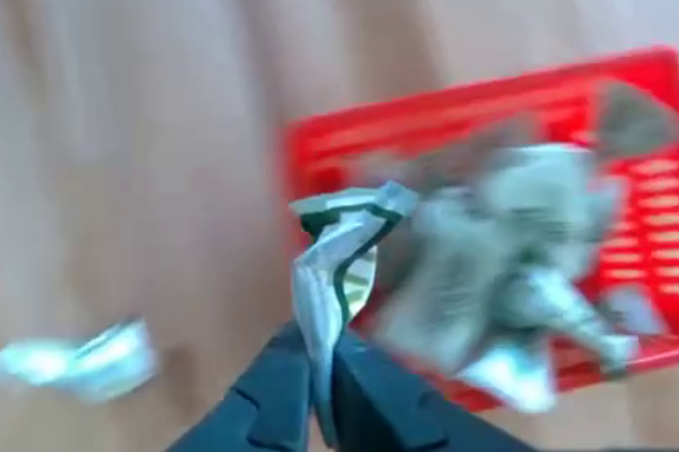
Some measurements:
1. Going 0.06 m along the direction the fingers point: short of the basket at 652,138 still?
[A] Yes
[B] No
[A] Yes
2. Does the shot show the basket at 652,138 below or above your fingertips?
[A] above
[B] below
[A] above
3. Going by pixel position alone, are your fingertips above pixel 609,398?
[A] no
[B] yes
[B] yes
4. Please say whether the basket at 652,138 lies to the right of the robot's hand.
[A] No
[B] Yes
[B] Yes
